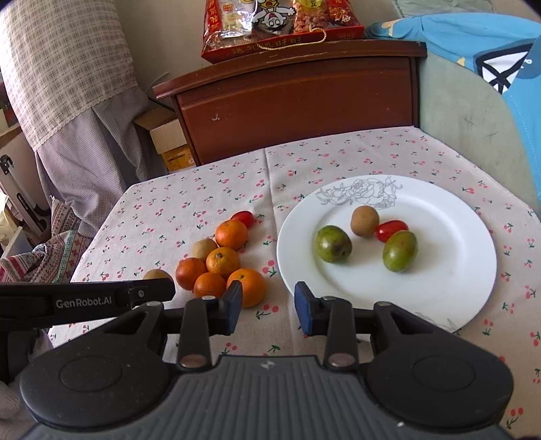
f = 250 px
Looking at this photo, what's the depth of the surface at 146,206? roughly 0.372 metres
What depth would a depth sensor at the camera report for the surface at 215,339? roughly 0.178 metres
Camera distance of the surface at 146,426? roughly 0.033 metres
